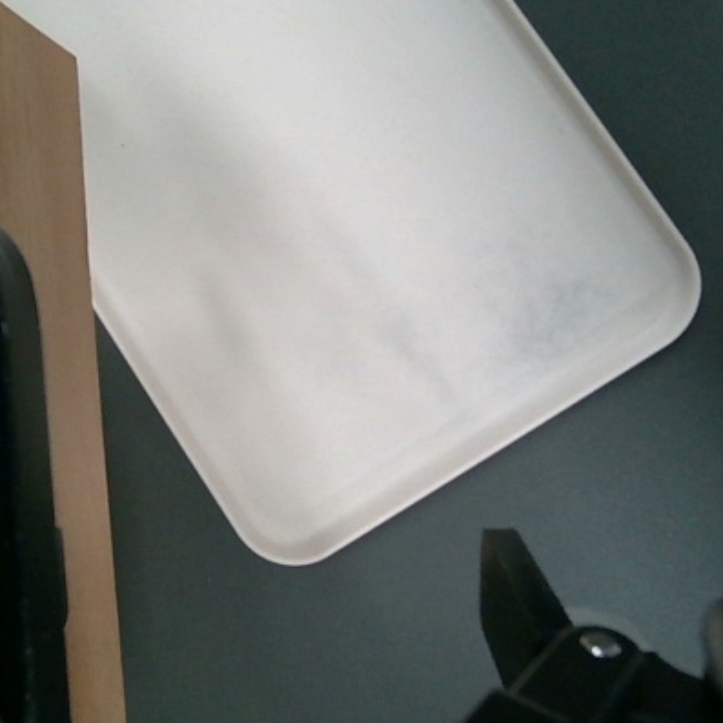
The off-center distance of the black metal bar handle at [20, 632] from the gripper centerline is 0.037 meters left.
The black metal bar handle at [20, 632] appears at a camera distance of 0.112 meters.
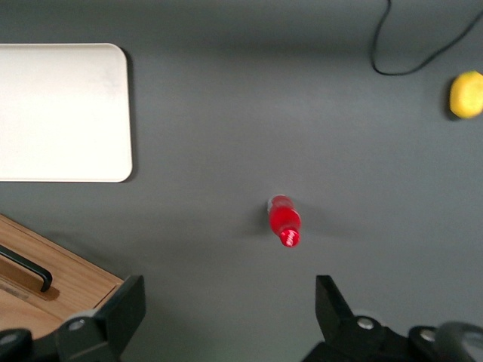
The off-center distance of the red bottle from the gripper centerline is 0.069 meters right.
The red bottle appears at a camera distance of 0.460 meters.
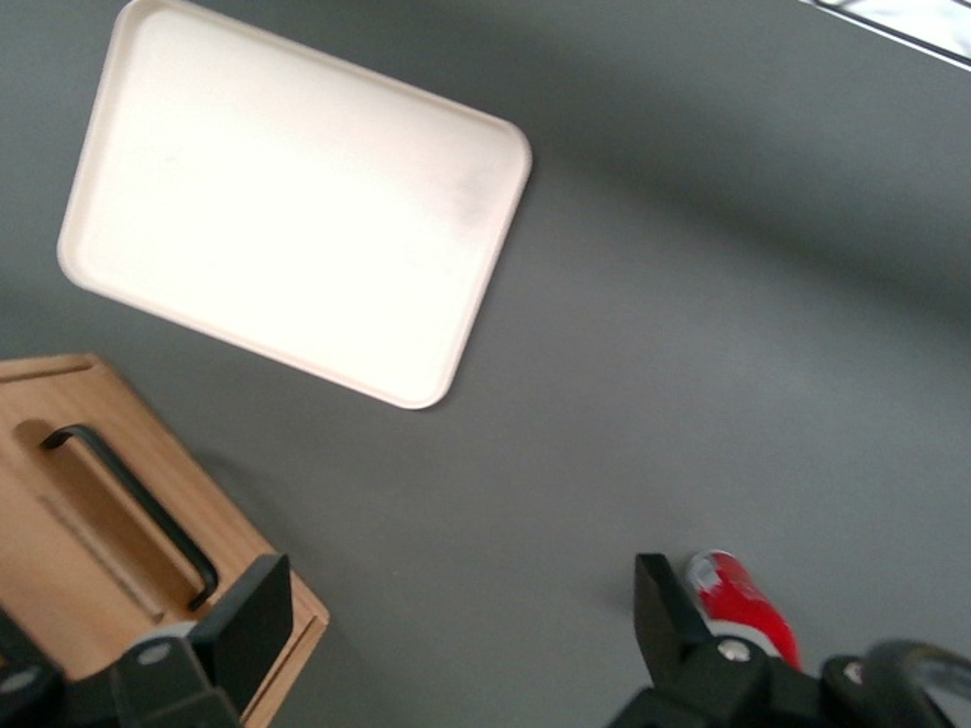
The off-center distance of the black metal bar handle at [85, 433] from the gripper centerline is 0.292 meters left.
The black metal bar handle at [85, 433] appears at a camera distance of 0.427 meters.
